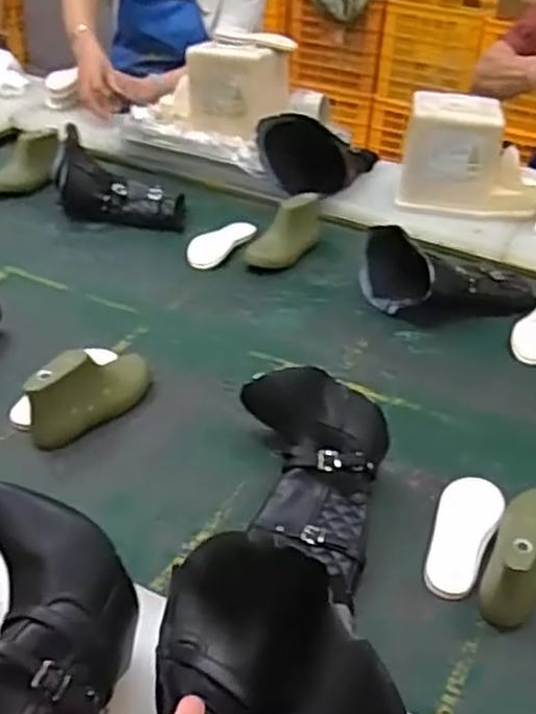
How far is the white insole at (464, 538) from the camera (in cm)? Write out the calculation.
Edges: (481, 479), (436, 596)
Physical size ≈ 12.7 cm
Size in pixels = √((481 - 436)² + (596 - 479)²) = 125 px
Focal length ≈ 750 px
Depth = focal length × physical size / size in pixels = 750 × 12.7 / 125 = 76.2 cm
